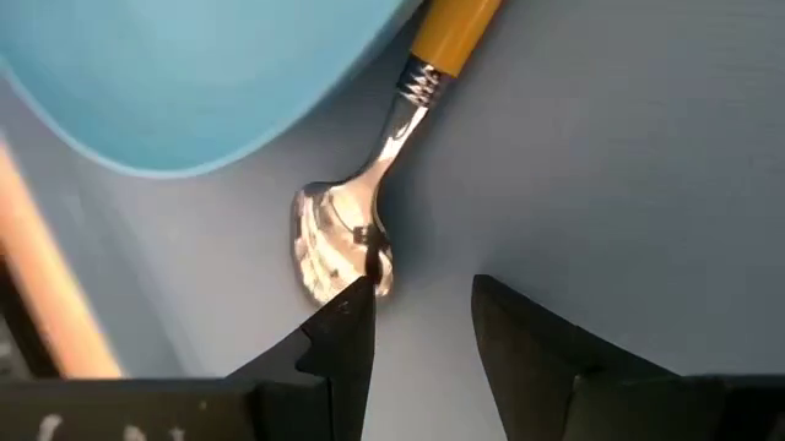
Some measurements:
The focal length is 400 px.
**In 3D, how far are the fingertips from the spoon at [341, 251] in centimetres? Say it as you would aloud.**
Three centimetres

